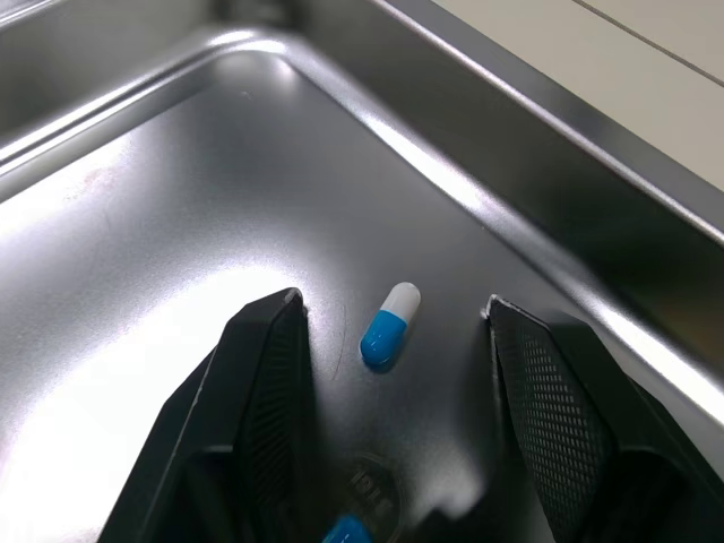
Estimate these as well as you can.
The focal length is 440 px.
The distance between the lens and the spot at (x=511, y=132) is 4 inches.
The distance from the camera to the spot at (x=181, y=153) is 5 inches.
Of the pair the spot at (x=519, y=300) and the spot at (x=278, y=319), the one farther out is the spot at (x=519, y=300).
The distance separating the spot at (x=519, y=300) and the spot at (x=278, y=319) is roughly 2 inches.
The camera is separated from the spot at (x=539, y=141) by 4 inches.
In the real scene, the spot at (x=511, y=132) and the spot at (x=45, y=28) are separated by 5 inches, point to point.
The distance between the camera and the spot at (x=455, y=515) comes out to 3 inches.
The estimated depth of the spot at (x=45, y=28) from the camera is 4 inches.
